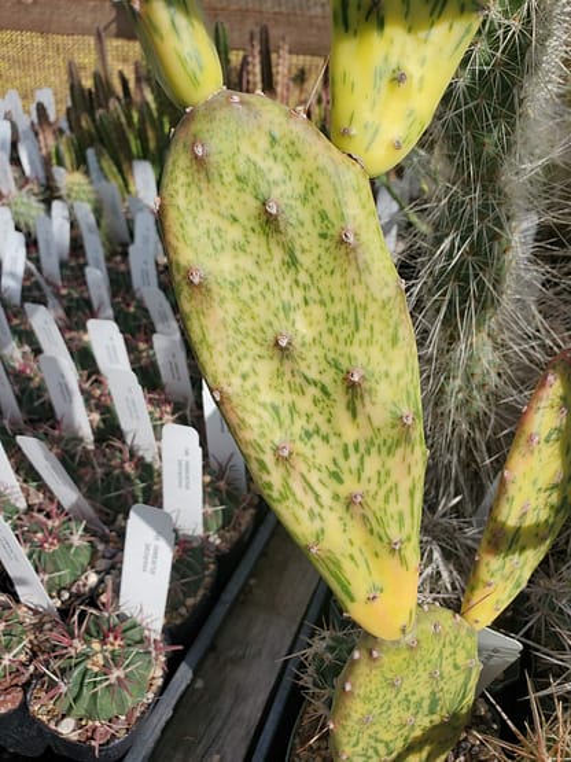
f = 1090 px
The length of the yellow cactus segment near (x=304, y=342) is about 21.0 cm.
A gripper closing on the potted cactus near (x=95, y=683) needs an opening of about 7.7 cm.
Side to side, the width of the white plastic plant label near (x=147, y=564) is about 2.4 cm.
